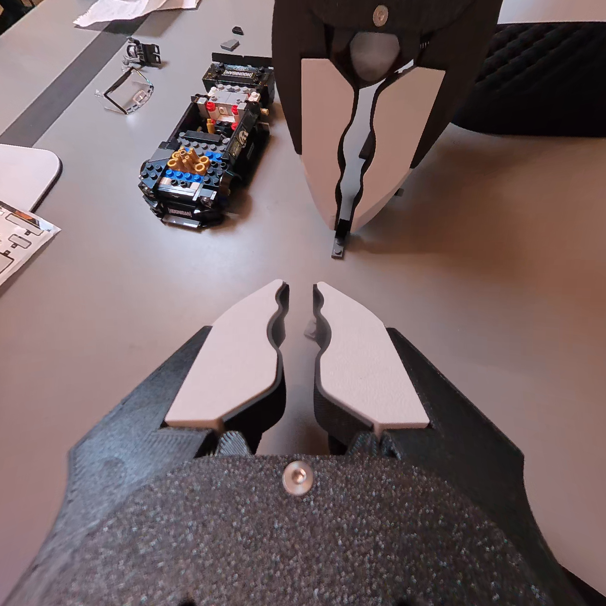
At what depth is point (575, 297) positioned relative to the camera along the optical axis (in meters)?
0.168

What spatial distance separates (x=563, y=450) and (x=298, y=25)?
24.9 centimetres

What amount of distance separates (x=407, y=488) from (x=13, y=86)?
526 millimetres

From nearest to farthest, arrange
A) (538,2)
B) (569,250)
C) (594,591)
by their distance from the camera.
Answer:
(594,591) → (569,250) → (538,2)

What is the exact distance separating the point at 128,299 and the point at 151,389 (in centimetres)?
15.3

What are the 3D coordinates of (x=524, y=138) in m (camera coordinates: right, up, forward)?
(0.189, 0.141, 0.217)

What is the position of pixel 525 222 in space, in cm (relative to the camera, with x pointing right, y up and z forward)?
(16.6, 6.0, 18.9)

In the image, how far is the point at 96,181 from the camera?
0.774 ft

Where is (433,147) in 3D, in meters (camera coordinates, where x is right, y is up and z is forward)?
(0.113, 0.135, 0.221)

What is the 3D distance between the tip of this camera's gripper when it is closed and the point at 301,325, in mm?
40

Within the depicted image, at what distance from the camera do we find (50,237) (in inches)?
8.39

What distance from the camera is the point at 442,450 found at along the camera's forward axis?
58 mm

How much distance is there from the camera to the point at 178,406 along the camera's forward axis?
6.6 cm

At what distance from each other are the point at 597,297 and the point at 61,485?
0.354 meters

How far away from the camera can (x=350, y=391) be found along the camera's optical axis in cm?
7.1

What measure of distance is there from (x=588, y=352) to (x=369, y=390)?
0.581 feet

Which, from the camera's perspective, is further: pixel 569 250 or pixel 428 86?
pixel 569 250

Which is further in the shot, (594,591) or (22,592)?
(594,591)

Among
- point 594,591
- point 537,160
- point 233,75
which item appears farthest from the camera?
point 233,75

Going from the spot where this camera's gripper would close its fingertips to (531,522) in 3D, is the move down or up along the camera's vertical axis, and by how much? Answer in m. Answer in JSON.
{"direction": "down", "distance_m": 0.050}

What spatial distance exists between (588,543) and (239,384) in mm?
193

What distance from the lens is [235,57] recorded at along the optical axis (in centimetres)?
23.5

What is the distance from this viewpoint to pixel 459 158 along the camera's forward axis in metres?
0.215

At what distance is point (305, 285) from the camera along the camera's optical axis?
0.607 feet

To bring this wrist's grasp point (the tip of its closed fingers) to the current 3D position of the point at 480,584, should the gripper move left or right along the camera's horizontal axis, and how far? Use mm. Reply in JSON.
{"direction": "right", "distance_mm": 28}

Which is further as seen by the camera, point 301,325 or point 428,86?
point 301,325

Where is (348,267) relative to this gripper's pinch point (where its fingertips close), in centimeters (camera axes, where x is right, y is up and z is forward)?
(3.5, 1.7, 4.4)
